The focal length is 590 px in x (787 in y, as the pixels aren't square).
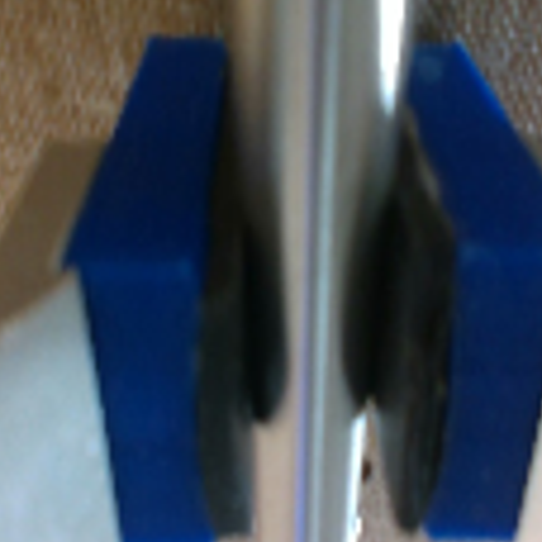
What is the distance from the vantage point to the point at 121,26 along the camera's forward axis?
18.0 centimetres

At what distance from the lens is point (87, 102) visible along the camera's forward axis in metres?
0.196

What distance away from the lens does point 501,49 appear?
17.3cm

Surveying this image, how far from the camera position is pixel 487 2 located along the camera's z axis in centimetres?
16.6

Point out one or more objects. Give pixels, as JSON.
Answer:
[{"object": "handle", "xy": [325, 254]}]
